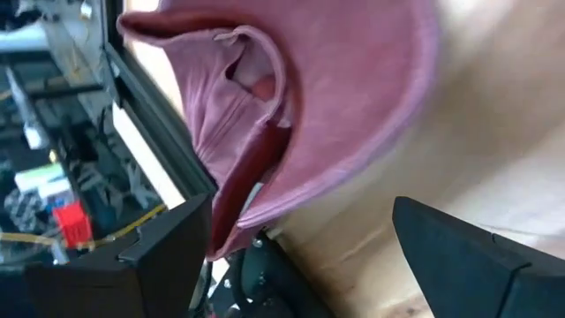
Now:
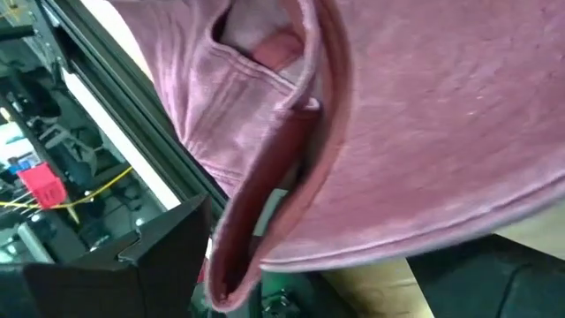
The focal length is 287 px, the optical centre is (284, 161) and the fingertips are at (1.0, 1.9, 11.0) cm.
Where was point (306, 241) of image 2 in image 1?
[265, 203]
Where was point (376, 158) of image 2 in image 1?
[309, 155]
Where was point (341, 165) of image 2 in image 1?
[292, 161]
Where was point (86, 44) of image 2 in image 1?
[137, 88]
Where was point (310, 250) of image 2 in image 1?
[266, 207]
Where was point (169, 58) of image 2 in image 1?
[196, 86]
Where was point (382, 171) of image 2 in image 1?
[310, 161]
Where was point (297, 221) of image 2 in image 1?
[264, 194]
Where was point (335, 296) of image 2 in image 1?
[303, 280]
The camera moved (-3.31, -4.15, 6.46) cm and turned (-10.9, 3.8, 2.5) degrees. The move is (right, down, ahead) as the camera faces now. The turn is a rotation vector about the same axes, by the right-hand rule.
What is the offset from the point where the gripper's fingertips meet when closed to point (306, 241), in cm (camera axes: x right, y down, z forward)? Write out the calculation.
In image 1: (265, 203)
Lens distortion: small
Corrected for the turn = (265, 203) rotated by (10.9, -3.8, -2.5) degrees = (247, 149)
Disparity in y = 149 - 241 = -92 px
Pixels from centre = 149 - 161 = -12 px
Depth = (focal length * move down - pixels from centre * move ahead) / disparity = (287 * (-4.15) - (-12) * 6.46) / (-92) = (-1191.05 - (-77.52)) / (-92) = -1113.53 / (-92) = 12.1 cm
Right of the camera = (x - centre x) * depth / focal length = (306 - 284) * 12.1 / 287 = 0.9 cm
Down from the camera = (y - centre y) * depth / focal length = (241 - 161) * 12.1 / 287 = 3.4 cm
Offset = (right, down, depth) - fingertips = (0.9, 3.4, 12.1) - (1.0, 1.9, 11.0) = (-0.1, 1.5, 1.1) cm
Would closing now pinch that exact spot? maybe
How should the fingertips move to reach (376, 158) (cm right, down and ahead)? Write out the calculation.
In image 1: (309, 155)
Lens distortion: small
Corrected for the turn = (309, 155) rotated by (10.9, -3.8, -2.5) degrees = (289, 99)
Disparity in x = 289 - 376 = -87 px
Pixels from centre = 289 - 284 = 5 px
Depth = (focal length * move right - pixels from centre * move ahead) / disparity = (287 * (-3.31) - 5 * 6.46) / (-87) = (-949.97 - 32.3) / (-87) = -982.27 / (-87) = 11.3 cm
Right of the camera = (x - centre x) * depth / focal length = (376 - 284) * 11.3 / 287 = 3.6 cm
Down from the camera = (y - centre y) * depth / focal length = (158 - 161) * 11.3 / 287 = -0.1 cm
Offset = (right, down, depth) - fingertips = (3.6, -0.1, 11.3) - (1.0, 1.9, 11.0) = (2.6, -2.0, 0.3) cm
Would closing now pinch that exact spot? maybe
